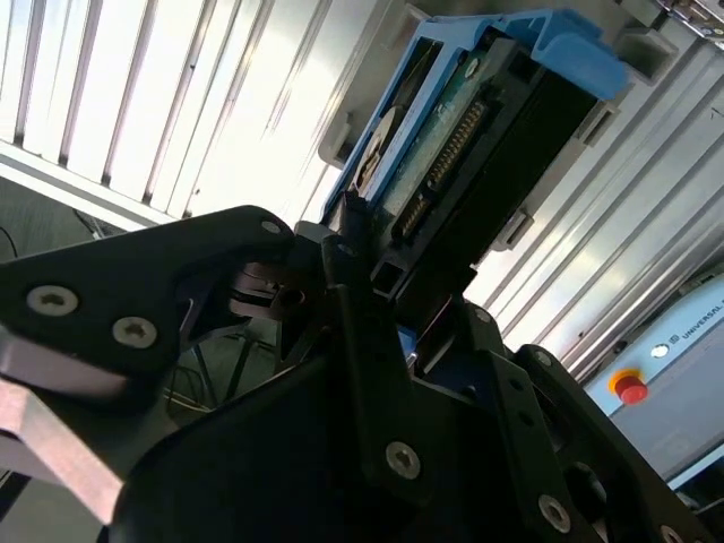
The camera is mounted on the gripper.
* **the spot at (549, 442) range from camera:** 8.3 cm
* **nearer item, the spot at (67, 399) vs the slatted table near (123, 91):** The spot at (67, 399)
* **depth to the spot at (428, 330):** 13.3 cm
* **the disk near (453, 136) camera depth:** 11.7 cm
